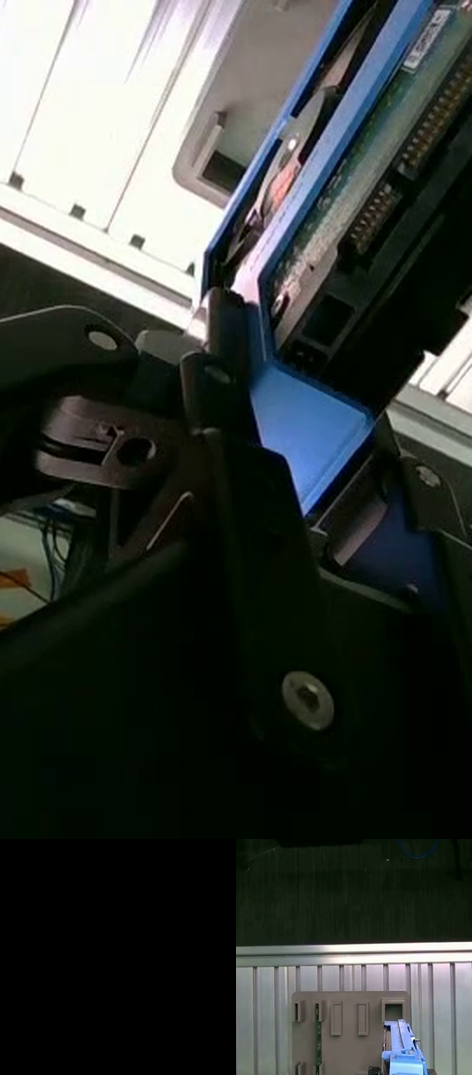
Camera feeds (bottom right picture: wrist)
- line length point (389, 841) to the grey fixture plate near (348, 1032): 115 centimeters
- the grey fixture plate near (348, 1032) depth value: 43 centimeters
- point (455, 1061)/point (389, 841) closer to camera: point (455, 1061)
- point (240, 978) depth from viewpoint: 48 centimeters
